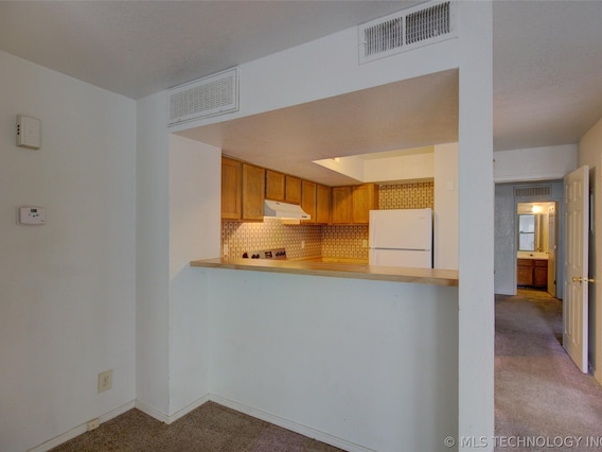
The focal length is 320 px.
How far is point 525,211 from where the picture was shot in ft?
25.1

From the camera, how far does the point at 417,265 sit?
368 centimetres

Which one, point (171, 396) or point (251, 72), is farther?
point (171, 396)

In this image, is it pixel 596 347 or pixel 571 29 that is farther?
pixel 596 347

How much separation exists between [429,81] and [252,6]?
852 millimetres

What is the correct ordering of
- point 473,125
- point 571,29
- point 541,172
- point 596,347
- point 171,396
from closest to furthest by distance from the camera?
point 473,125, point 571,29, point 171,396, point 596,347, point 541,172

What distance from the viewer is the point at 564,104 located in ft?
8.14

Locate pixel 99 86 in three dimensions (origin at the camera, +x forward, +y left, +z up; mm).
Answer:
(2217, 1378, 954)

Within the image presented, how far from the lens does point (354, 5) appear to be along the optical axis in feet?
4.54

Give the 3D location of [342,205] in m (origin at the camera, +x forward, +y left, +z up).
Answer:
(4.87, -0.65, 0.32)

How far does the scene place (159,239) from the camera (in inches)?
90.7

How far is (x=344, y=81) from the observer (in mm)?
1568

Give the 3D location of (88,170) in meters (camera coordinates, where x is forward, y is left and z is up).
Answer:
(2.19, 1.43, 0.38)

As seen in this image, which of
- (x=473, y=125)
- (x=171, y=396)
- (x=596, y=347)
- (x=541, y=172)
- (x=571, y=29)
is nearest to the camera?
(x=473, y=125)

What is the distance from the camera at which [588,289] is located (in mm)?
3037

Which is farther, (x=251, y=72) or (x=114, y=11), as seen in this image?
(x=251, y=72)

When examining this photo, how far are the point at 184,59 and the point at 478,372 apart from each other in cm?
217

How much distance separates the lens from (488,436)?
50.7 inches

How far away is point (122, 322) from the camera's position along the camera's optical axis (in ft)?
7.83

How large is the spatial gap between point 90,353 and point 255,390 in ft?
3.78

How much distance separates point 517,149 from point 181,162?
382 centimetres

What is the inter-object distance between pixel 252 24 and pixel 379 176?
10.7 ft

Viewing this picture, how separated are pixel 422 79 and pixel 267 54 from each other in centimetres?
87
